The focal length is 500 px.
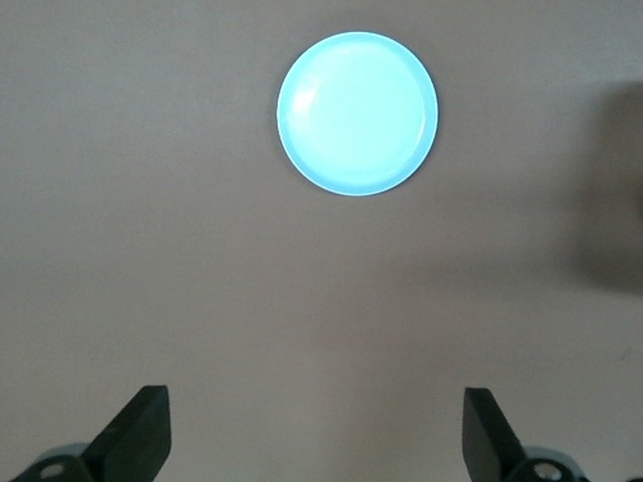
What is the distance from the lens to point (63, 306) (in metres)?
0.66

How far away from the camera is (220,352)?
661 millimetres

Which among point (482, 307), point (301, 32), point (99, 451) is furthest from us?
point (482, 307)

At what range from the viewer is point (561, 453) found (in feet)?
2.16

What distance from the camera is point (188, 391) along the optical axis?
0.68 m

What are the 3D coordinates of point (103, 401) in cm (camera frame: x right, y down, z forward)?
(-29.3, 21.6, 68.9)

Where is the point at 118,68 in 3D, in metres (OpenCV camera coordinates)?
(-0.239, -0.204, 0.593)

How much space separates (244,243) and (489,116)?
333mm

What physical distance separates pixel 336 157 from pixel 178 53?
0.726ft

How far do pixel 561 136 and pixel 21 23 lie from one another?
2.131 ft

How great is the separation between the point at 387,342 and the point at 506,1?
432mm

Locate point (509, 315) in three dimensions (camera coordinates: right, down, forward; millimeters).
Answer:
(240, 95, 623)

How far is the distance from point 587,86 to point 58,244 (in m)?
0.67

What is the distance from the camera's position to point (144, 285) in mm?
650

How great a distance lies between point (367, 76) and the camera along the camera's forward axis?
22.31 inches

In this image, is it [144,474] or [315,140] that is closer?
[144,474]

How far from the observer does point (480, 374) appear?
64.2 cm

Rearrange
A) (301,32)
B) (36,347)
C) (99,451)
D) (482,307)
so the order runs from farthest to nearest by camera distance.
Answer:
1. (36,347)
2. (482,307)
3. (301,32)
4. (99,451)

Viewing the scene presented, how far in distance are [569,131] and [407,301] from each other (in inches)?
11.13

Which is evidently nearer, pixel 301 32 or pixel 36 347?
pixel 301 32

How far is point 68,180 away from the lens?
2.057 feet

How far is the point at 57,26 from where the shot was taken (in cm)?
58.8

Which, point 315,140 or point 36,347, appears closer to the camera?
point 315,140
